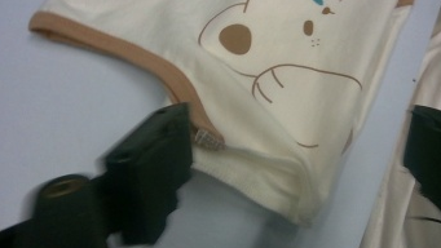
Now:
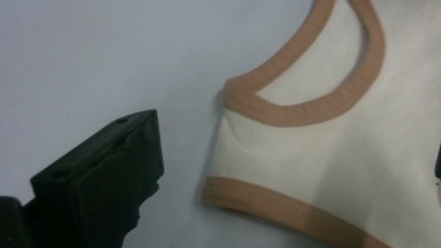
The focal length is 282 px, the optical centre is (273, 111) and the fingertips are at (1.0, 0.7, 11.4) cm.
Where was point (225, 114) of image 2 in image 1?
out of view
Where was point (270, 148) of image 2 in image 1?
[92, 6]
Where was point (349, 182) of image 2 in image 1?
[144, 27]
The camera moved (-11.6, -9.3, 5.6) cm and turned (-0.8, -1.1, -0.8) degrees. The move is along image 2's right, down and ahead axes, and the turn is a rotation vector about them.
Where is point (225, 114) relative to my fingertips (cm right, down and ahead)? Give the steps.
Match in image 1: out of view, so can't triangulate
Depth ~ 13.9 cm
Right of the camera = (x - centre x) * depth / focal length = (225 - 273) * 13.9 / 282 = -2.4 cm
Down from the camera = (y - centre y) * depth / focal length = (114 - 111) * 13.9 / 282 = 0.1 cm
Offset = (right, down, depth) - fingertips = (-2.4, 0.1, 13.9) - (1.0, 0.7, 11.4) = (-3.4, -0.6, 2.5) cm
Between the fingers? no
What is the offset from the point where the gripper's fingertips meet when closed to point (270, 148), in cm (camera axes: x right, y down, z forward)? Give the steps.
Match in image 1: (92, 6)
Lens distortion: small
With the camera's turn undone = (92, 6) rotated by (0.8, 1.1, 0.8) degrees = (100, 0)
Shift in x = 100 - 270 = -170 px
Pixels from centre = 100 - 273 = -173 px
Depth = (focal length * move right - pixels from centre * move ahead) / shift = (282 * (-11.6) - (-173) * 5.6) / (-170) = (-3271.2 - (-968.8)) / (-170) = -2302.4 / (-170) = 13.5 cm
Right of the camera = (x - centre x) * depth / focal length = (270 - 273) * 13.5 / 282 = -0.1 cm
Down from the camera = (y - centre y) * depth / focal length = (148 - 111) * 13.5 / 282 = 1.8 cm
Offset = (right, down, depth) - fingertips = (-0.1, 1.8, 13.5) - (1.0, 0.7, 11.4) = (-1.1, 1.1, 2.1) cm
Between the fingers? no
